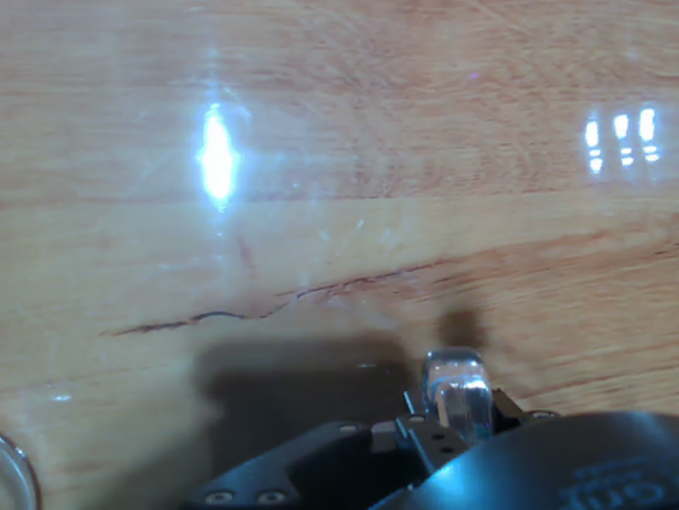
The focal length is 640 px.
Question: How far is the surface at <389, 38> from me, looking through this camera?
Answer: 31.7 centimeters

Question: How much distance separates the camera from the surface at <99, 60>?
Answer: 29.4 centimeters

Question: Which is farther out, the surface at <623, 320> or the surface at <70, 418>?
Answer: The surface at <623, 320>

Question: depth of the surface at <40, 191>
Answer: 29.0 centimeters

